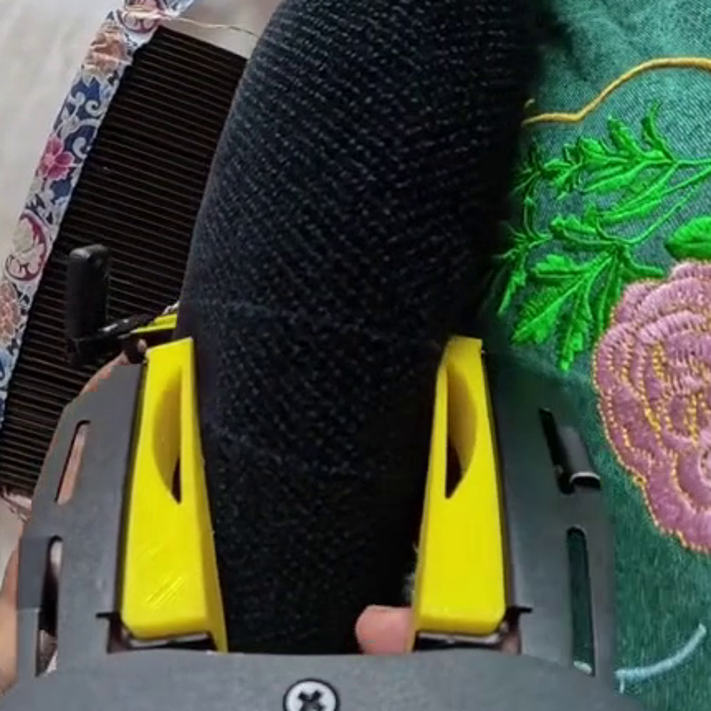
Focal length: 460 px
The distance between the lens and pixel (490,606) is 2.5 in.
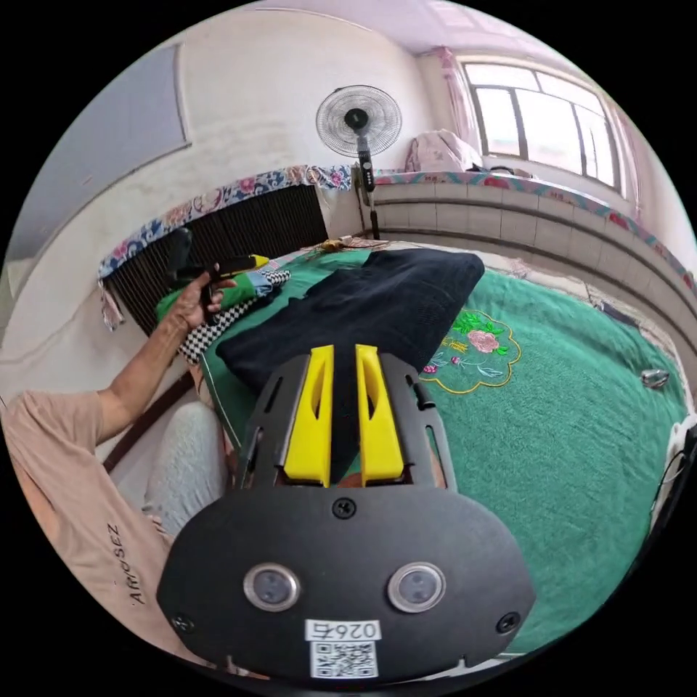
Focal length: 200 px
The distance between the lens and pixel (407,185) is 42.3 in.
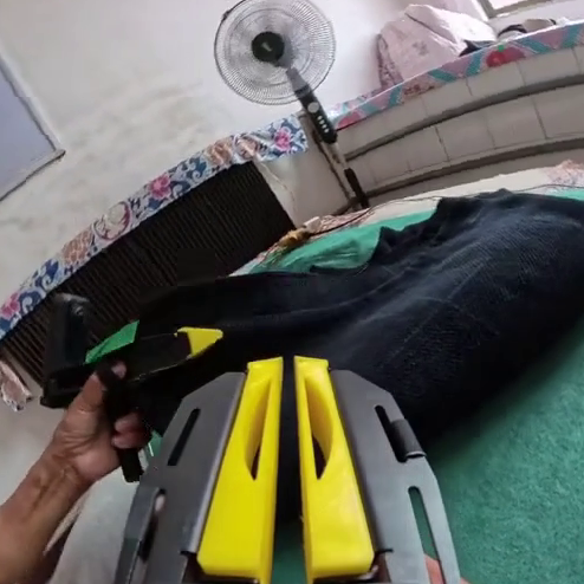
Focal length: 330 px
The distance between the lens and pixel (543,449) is 5.9 in.
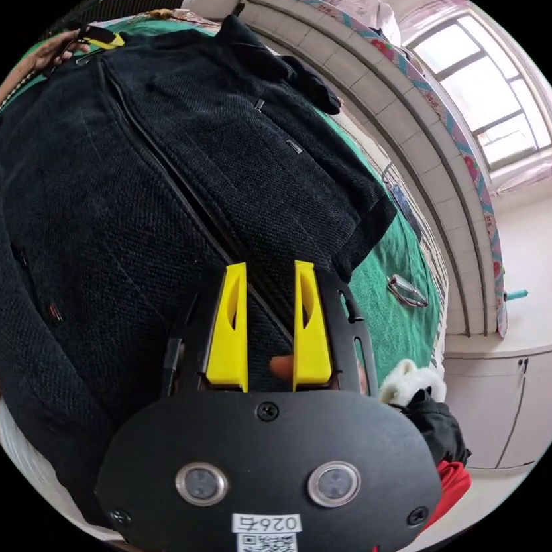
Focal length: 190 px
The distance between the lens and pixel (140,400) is 3.8 in.
